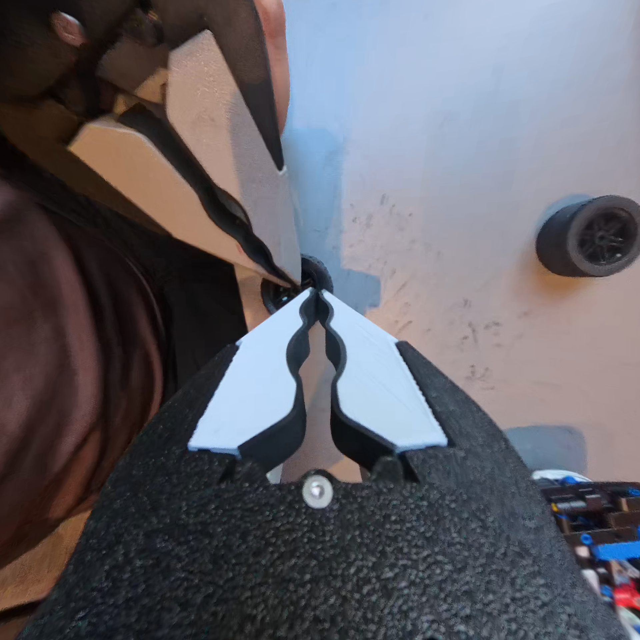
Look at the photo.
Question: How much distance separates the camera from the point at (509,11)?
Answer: That's 148 millimeters.

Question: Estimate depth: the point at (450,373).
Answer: The point at (450,373) sits about 184 millimeters away.

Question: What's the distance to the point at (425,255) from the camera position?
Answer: Roughly 172 millimeters.

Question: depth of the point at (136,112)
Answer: 93 millimeters from the camera.

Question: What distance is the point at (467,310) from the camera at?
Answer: The depth is 177 millimeters.

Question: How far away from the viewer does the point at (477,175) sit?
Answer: Around 163 millimeters.

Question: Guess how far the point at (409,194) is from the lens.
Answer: Maybe 166 millimeters.

